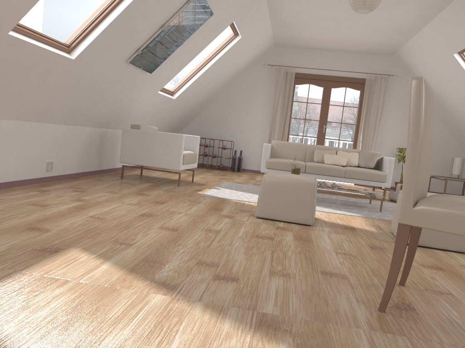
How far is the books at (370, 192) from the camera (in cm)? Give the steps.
Edge pixels: (358, 191), (382, 193)
Physical span ≈ 30.5 cm
Span in pixels = √((382 - 358)² + (193 - 191)²) = 24 px
Focal length ≈ 400 px
Distance = focal length · physical span / span in pixels = 400 · 30.5 / 24 = 508.3 cm
